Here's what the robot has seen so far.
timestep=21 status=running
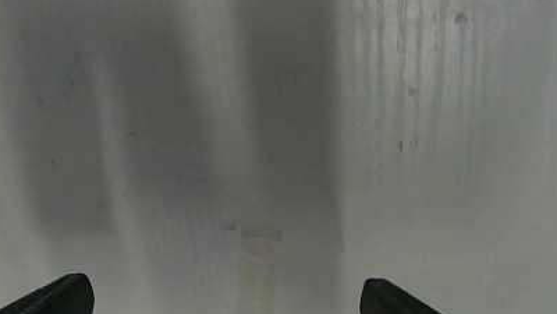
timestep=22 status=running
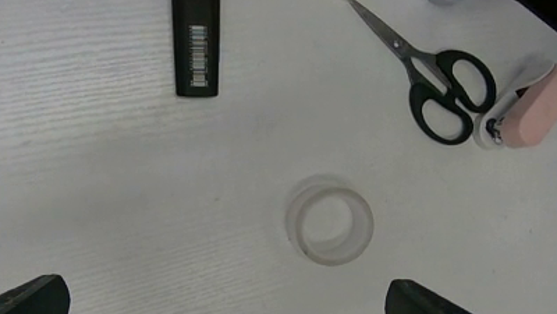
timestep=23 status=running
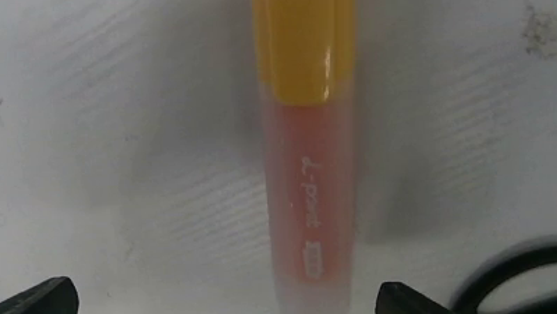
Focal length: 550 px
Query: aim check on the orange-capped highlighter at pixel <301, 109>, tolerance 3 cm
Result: No
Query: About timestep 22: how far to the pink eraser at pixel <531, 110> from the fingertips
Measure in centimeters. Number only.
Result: 26.7
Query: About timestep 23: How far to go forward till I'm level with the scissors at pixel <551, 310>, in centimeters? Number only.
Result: 0.6
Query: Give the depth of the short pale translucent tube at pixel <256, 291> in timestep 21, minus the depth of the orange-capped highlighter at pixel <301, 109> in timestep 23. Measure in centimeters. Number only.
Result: 4.4
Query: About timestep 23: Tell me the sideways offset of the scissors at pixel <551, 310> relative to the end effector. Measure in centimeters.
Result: right by 10.1
